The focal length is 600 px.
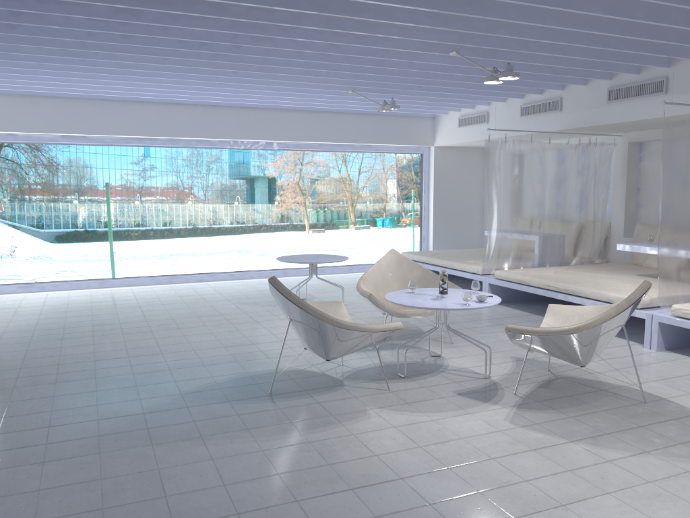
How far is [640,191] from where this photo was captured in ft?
24.6

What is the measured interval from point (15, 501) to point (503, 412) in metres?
2.52

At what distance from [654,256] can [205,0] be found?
18.3 feet

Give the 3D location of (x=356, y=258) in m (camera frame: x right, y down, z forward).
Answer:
(0.21, -0.01, 11.25)

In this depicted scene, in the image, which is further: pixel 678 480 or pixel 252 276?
pixel 252 276

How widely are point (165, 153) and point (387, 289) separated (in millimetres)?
5786

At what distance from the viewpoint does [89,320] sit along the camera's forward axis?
600 centimetres

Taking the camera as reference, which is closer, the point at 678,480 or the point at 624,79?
the point at 678,480

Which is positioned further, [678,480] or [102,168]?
[102,168]

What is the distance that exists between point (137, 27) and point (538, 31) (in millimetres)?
3051

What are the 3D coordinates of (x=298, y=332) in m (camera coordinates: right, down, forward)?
(-0.30, 0.48, 3.89)

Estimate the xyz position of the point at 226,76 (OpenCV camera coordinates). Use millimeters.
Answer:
(-1213, -1870, 6130)

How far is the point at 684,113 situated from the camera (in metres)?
5.60

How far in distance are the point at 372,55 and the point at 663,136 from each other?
8.07 ft

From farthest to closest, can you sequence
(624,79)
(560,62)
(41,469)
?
(624,79) → (560,62) → (41,469)

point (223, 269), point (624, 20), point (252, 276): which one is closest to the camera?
point (624, 20)

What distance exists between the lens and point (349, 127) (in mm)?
9013

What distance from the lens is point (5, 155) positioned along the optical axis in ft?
28.9

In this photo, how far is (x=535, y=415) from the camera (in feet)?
11.4

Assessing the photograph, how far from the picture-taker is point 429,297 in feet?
14.0

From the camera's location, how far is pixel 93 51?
16.5ft

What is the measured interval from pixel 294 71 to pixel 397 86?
1.42 meters

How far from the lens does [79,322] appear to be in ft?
19.4
